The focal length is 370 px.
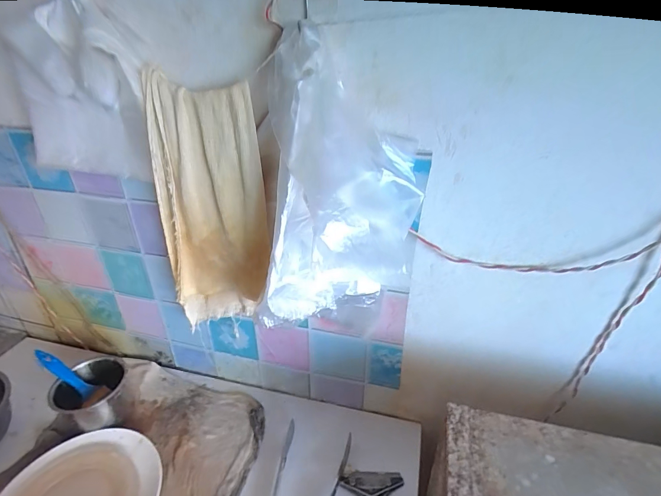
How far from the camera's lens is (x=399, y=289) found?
0.519m

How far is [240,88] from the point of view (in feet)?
1.361

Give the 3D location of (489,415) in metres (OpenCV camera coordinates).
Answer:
(0.181, 0.190, 0.415)

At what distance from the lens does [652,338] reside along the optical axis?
1.488 ft

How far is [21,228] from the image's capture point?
0.703 metres

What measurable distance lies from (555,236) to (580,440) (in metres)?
0.222

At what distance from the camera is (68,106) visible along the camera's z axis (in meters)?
0.498

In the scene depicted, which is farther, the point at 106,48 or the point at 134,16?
the point at 134,16

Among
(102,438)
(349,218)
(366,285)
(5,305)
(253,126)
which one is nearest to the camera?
(349,218)

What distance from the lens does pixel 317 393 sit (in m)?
0.683

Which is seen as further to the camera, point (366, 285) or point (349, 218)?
point (366, 285)

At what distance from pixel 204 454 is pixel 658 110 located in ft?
2.463

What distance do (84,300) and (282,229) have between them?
588 mm

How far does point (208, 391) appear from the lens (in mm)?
717

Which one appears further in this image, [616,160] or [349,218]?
[616,160]

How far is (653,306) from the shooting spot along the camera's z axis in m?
0.431

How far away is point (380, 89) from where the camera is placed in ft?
1.305

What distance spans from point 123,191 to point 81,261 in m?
0.237

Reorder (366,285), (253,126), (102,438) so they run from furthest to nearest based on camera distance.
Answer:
(102,438), (366,285), (253,126)

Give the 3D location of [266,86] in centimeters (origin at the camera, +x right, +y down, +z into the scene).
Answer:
(-7.0, -17.6, 40.0)

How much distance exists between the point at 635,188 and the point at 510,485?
1.073 feet

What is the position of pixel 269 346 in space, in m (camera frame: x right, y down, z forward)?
(-0.110, 0.179, 0.662)

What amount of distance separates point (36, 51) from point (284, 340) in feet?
1.757
